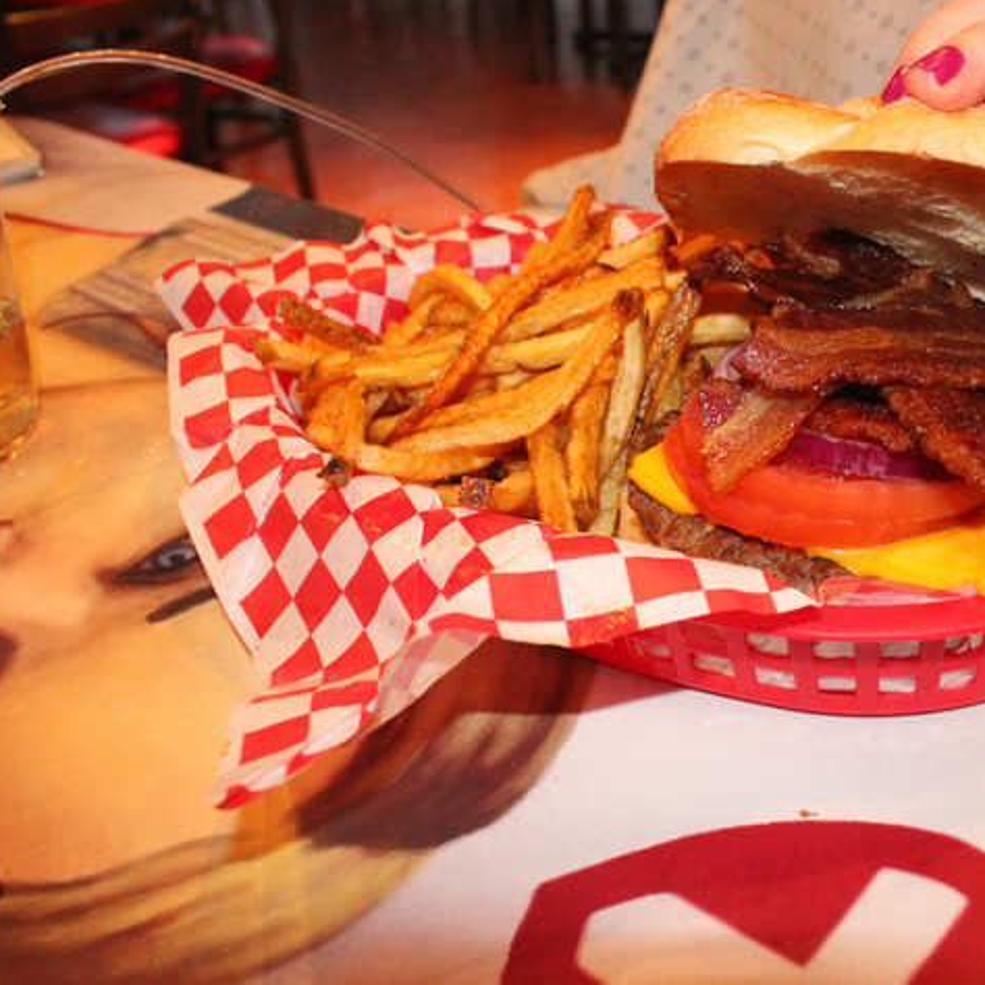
[INFO] distance the red plastic basket located at x=904, y=641 to the french fries located at x=512, y=375 (centimeters): 14.3
[INFO] distance camera to the top bun located at x=944, y=202 (centimeters): 35.5
[INFO] more remote of the french fries located at x=512, y=375 and the burger located at x=909, y=339: french fries
